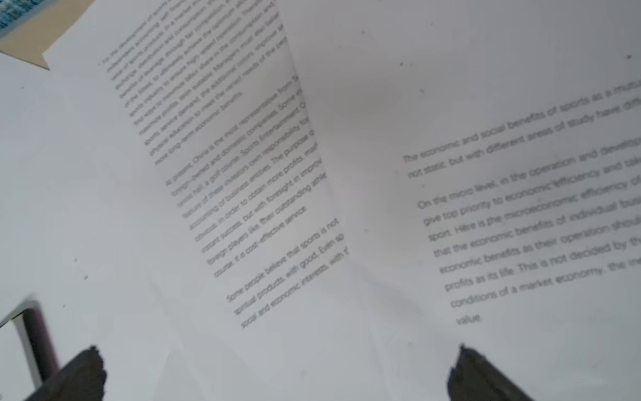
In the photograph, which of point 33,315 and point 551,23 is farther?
point 33,315

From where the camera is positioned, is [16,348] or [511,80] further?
[16,348]

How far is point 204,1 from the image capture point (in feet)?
0.595

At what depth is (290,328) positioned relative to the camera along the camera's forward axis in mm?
166

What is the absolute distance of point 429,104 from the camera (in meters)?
0.160

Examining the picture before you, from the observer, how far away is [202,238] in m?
0.175

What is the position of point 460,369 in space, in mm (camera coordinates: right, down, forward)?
(35, 40, 99)

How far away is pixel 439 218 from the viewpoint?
15.7cm

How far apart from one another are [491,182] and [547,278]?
0.127ft

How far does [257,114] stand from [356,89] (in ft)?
0.162

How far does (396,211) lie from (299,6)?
10.4 centimetres

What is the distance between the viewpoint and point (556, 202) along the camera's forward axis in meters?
0.151

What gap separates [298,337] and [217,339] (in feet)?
0.133

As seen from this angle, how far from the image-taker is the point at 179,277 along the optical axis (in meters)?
0.177

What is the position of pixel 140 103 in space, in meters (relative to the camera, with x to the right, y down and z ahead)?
(-0.101, -0.050, 0.185)

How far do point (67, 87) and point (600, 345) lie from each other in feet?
0.925

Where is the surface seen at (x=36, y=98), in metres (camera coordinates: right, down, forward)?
(-0.178, -0.059, 0.199)

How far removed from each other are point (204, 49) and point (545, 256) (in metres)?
0.178

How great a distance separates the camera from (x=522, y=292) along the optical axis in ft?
0.498

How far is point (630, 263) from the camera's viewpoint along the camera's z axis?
0.146 metres
